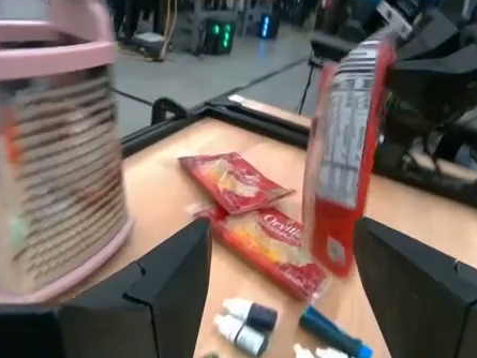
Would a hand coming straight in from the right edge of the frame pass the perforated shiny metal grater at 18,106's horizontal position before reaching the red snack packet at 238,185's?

no

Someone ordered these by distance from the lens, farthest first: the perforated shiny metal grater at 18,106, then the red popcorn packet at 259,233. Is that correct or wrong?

wrong

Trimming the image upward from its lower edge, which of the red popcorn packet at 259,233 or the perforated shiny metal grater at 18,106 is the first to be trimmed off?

the red popcorn packet

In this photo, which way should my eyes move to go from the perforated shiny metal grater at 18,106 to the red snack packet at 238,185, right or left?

right

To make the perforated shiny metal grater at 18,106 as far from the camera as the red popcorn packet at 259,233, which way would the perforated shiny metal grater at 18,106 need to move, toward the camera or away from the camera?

away from the camera

